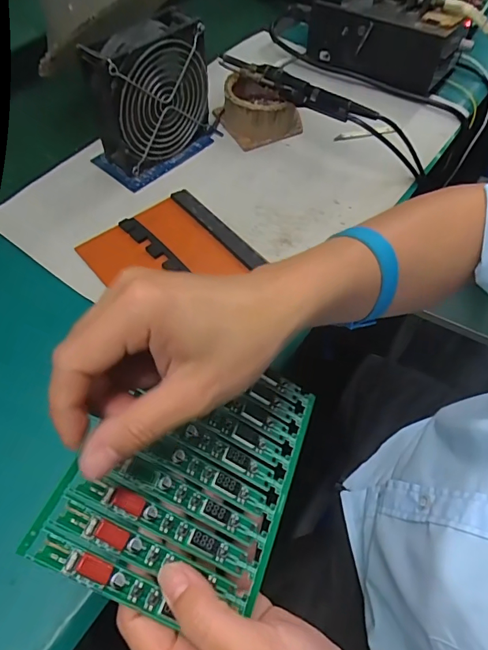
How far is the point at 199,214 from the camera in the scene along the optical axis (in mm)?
451

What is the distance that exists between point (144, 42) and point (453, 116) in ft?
1.26

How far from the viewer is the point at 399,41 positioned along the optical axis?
1.771ft

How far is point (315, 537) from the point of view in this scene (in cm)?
53.4

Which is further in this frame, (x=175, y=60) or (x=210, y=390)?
(x=175, y=60)

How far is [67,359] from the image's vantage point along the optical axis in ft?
0.65

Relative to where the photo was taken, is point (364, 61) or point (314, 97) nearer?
point (314, 97)

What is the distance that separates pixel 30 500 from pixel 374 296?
11.00 inches

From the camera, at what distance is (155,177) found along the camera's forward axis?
0.48 meters

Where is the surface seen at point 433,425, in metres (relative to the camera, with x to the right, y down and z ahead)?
(0.166, 0.088, 0.389)

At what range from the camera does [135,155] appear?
1.517ft

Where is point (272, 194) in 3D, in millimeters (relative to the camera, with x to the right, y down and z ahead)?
(30, -139, 475)

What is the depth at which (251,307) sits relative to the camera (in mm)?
229

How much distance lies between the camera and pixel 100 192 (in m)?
0.47

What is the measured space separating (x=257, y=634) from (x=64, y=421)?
0.432ft

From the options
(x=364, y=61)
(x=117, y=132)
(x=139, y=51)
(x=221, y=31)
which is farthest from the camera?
(x=221, y=31)

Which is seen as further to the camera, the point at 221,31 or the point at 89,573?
the point at 221,31

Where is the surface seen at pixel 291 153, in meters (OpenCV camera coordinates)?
(0.054, -0.198, 0.517)

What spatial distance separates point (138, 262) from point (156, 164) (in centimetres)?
13.3

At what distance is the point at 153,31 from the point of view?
0.41m

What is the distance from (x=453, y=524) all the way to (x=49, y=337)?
341 mm

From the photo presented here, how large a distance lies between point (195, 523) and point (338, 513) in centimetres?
31.4

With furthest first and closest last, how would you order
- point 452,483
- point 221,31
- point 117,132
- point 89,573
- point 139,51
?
point 221,31
point 117,132
point 139,51
point 452,483
point 89,573
